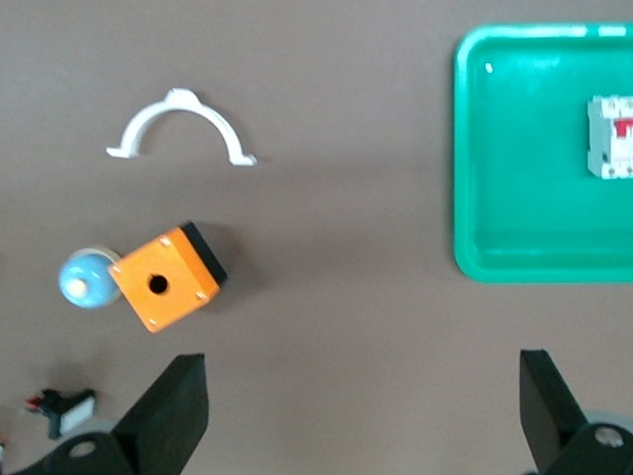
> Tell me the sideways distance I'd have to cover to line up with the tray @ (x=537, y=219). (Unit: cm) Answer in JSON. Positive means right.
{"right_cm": 16.4}
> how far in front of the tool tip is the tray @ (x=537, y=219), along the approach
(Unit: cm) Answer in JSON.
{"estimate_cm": 40.5}
